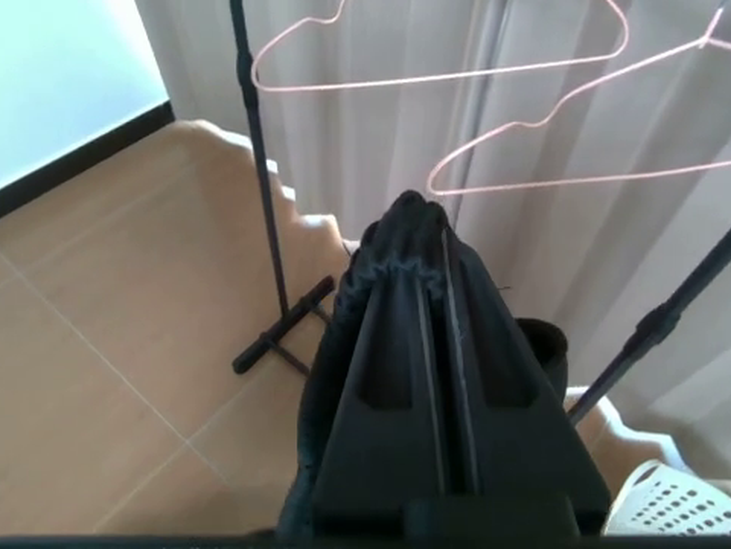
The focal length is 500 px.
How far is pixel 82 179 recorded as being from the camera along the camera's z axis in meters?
1.857

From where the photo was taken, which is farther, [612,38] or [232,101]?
[232,101]

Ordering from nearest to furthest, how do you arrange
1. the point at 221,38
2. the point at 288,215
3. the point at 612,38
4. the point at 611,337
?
the point at 612,38 < the point at 611,337 < the point at 221,38 < the point at 288,215

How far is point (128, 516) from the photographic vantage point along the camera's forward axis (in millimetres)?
1197

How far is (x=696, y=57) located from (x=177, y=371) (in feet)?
4.556

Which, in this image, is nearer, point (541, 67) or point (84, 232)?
point (541, 67)

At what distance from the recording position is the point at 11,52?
4.954 ft

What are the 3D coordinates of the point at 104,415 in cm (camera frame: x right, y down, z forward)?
(-69.1, 37.5, 134.6)

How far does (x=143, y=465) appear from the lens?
1.271m

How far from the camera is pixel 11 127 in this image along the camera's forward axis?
162.4cm

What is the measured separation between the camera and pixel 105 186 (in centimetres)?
184.0

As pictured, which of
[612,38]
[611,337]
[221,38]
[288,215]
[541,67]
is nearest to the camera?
[612,38]

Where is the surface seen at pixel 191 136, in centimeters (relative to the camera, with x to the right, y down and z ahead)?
(-69.5, -55.4, 202.2)

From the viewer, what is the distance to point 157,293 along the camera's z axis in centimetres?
157.8

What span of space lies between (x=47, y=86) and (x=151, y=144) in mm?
408

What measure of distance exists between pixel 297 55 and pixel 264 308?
2.415 feet

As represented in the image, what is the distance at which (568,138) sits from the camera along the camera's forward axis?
907 millimetres

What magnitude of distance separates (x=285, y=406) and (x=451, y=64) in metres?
0.954

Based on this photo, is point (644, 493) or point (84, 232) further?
point (84, 232)

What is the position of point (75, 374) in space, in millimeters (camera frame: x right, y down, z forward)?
(-806, 279, 1416)

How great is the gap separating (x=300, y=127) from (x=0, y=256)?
1.073 m

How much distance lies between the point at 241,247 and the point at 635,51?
51.00 inches

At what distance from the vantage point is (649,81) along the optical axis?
76.1 cm
